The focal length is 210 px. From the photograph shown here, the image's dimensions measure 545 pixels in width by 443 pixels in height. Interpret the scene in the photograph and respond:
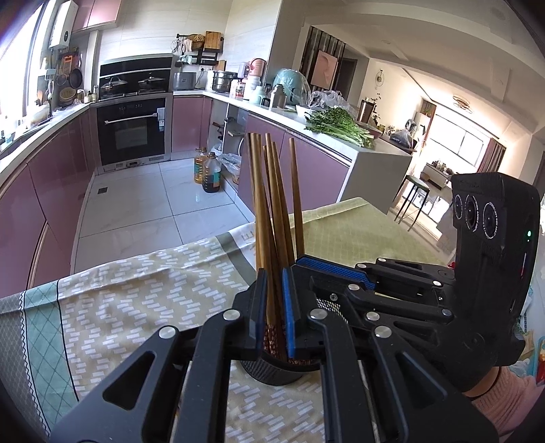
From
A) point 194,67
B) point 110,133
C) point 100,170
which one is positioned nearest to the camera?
point 110,133

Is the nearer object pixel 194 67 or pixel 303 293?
pixel 303 293

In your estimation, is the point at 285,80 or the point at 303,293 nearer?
the point at 303,293

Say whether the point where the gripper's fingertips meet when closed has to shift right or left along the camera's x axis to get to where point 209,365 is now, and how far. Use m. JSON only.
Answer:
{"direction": "left", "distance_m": 0.020}

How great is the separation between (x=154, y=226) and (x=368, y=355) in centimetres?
150.9

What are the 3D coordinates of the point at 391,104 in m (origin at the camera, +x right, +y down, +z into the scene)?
(2.994, -2.969, 4.146)

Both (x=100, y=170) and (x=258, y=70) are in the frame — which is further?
(x=100, y=170)

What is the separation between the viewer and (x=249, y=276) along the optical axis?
0.906 ft

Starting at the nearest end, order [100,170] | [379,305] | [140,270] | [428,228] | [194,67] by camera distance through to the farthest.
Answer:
[379,305] < [140,270] < [100,170] < [194,67] < [428,228]

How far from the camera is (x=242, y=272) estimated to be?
0.919 feet

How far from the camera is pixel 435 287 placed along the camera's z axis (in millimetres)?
109

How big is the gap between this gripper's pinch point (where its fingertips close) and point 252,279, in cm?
15.2

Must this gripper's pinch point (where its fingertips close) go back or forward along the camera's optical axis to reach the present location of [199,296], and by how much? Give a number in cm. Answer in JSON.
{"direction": "forward", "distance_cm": 10.4}

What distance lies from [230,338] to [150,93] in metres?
2.29

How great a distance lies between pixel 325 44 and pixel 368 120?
295.5 centimetres

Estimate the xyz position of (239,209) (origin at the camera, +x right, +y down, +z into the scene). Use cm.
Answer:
(-27.5, -9.1, 163.1)

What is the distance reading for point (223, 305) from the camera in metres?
0.23

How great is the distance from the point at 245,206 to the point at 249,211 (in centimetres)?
6.7

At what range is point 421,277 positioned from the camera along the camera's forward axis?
12.3cm

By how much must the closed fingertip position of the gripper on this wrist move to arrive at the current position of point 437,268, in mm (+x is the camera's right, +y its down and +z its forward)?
(139, 6, 5)

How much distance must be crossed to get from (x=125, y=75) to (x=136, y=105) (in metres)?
0.48

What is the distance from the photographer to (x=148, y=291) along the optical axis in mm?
217

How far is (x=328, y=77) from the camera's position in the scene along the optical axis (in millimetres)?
3032

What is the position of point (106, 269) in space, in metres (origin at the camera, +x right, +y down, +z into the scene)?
(-0.224, 0.065, 0.208)

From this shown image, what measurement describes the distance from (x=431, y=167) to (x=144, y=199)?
4987mm

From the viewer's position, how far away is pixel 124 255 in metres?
1.04

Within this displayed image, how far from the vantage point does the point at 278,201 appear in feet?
0.51
